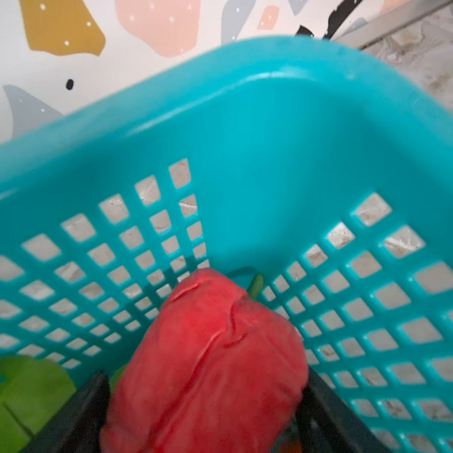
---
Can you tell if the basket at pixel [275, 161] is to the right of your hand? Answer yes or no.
Yes
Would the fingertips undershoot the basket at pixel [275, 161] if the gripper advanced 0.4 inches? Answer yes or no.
Yes
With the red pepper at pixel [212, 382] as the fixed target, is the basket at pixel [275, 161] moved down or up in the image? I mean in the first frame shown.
Down
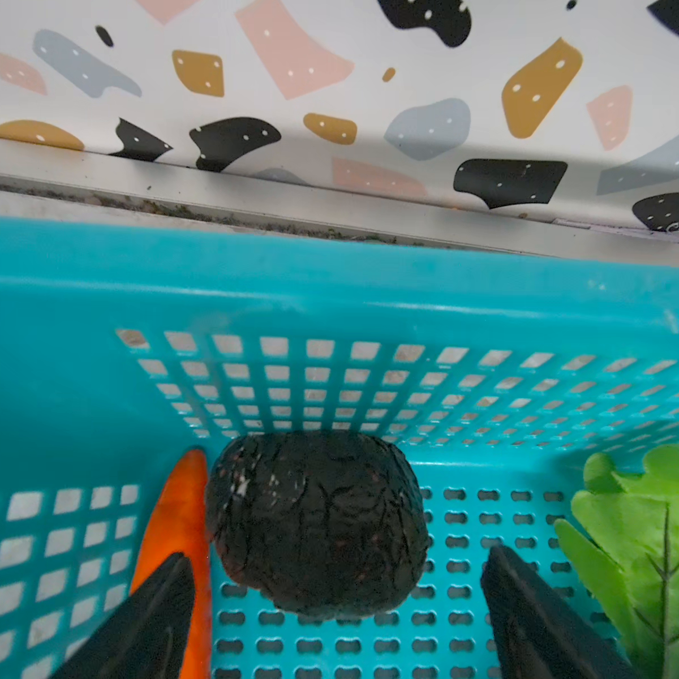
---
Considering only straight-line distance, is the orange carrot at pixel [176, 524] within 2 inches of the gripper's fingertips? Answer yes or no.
No
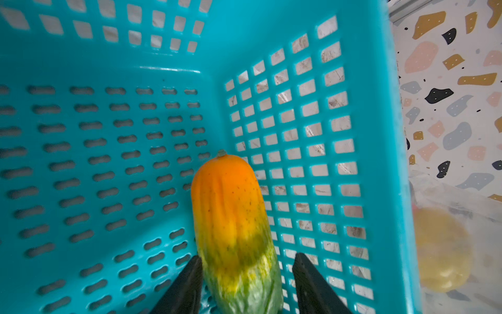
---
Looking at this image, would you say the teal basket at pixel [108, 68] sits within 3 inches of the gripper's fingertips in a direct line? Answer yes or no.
No
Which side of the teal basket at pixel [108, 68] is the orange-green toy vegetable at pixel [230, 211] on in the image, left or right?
Right
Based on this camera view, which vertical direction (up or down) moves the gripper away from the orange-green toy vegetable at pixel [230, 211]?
Down
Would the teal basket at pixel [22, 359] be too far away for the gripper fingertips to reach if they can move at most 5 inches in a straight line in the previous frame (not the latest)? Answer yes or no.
No
